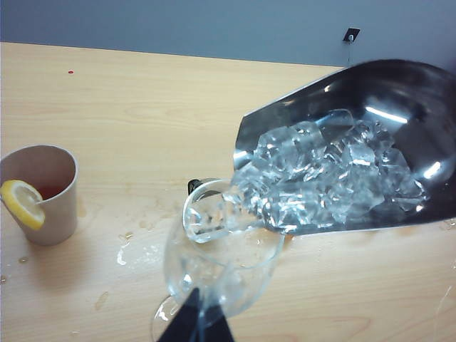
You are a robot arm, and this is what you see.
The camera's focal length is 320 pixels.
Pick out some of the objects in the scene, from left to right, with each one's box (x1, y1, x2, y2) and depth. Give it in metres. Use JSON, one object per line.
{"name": "lemon slice", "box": [0, 180, 45, 230], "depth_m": 0.272}
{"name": "beige paper cup", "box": [0, 145, 78, 245], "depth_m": 0.354}

